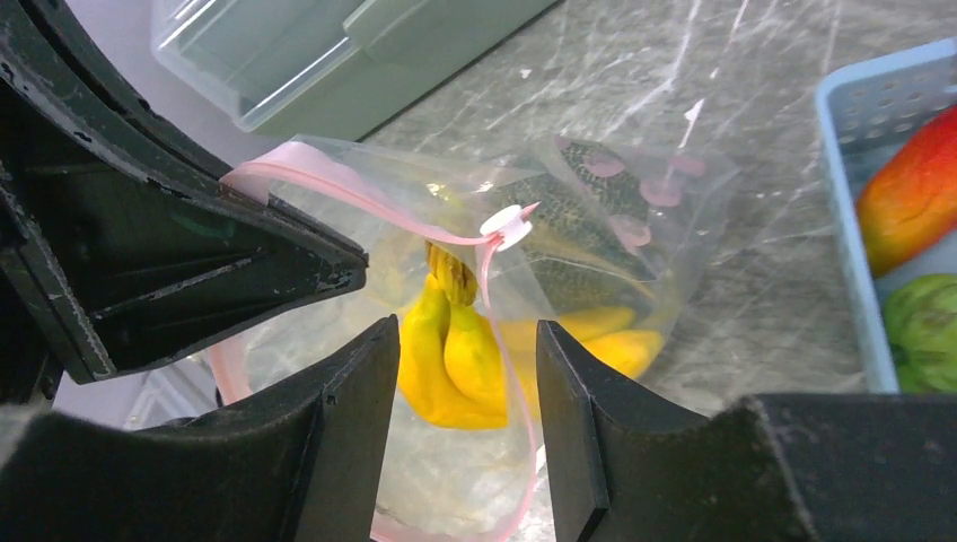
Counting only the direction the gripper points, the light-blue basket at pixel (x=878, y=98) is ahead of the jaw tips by 18.1 centimetres.
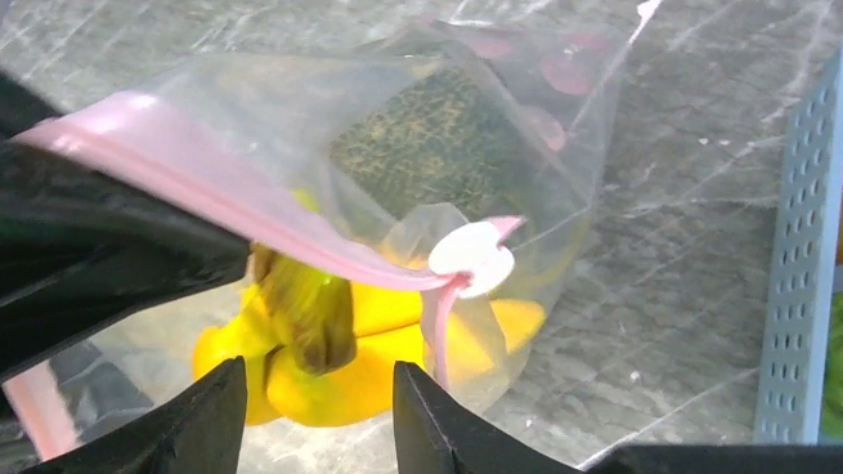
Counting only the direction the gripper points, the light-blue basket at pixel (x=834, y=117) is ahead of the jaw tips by 13.6 centimetres.
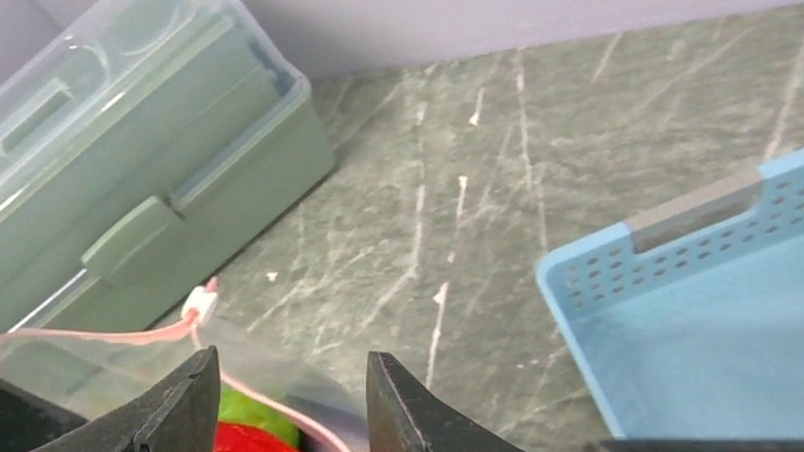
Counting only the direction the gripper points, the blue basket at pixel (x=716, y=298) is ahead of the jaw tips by 17.8 centimetres.
